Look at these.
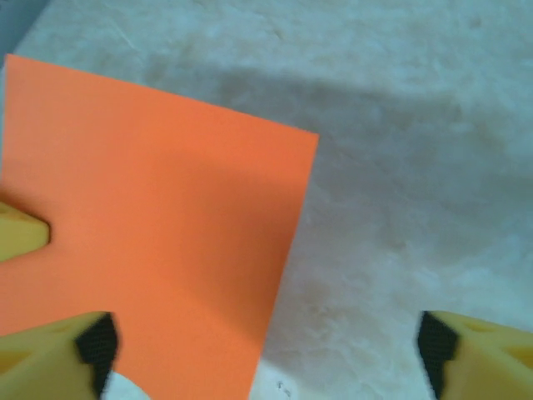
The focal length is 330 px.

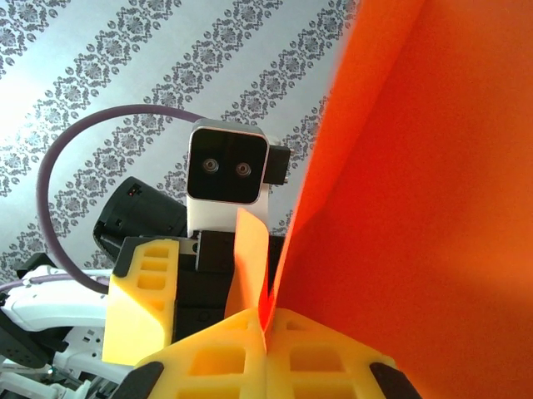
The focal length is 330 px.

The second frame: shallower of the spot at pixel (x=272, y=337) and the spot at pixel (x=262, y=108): spot at pixel (x=272, y=337)
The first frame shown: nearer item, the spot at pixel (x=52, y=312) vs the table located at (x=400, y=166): spot at pixel (x=52, y=312)
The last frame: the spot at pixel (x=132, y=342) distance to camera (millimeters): 120
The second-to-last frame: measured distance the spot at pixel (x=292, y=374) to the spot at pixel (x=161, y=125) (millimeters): 220
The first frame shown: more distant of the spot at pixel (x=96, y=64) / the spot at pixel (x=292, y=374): spot at pixel (x=96, y=64)
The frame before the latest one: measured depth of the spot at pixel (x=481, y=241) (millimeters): 266
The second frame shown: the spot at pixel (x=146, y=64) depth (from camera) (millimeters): 648
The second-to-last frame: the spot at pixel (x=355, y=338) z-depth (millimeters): 266
